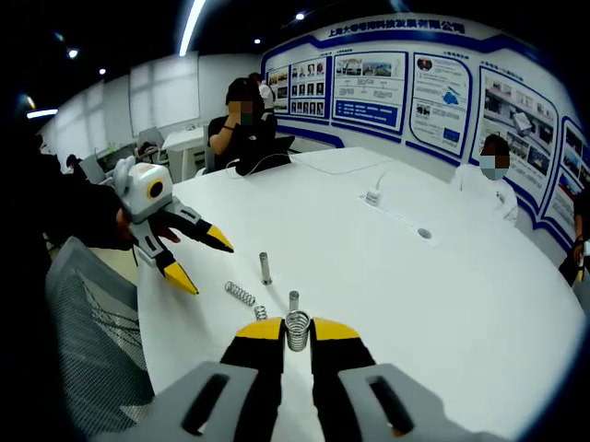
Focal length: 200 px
the spot at pixel column 386, row 243 rearward offset from the spot at pixel column 431, row 293 - 110 millimeters
the spot at pixel column 186, row 238 → the spot at pixel column 285, row 199 length - 271 millimeters
depth order the spot at pixel column 285, row 199 vs the spot at pixel column 413, row 253 - farther - The spot at pixel column 285, row 199
the spot at pixel column 186, row 238 depth estimate - 371 millimeters
lens-to-spot at pixel column 425, row 203 distance - 537 millimeters
viewer distance to the spot at pixel column 431, row 208 - 508 millimeters
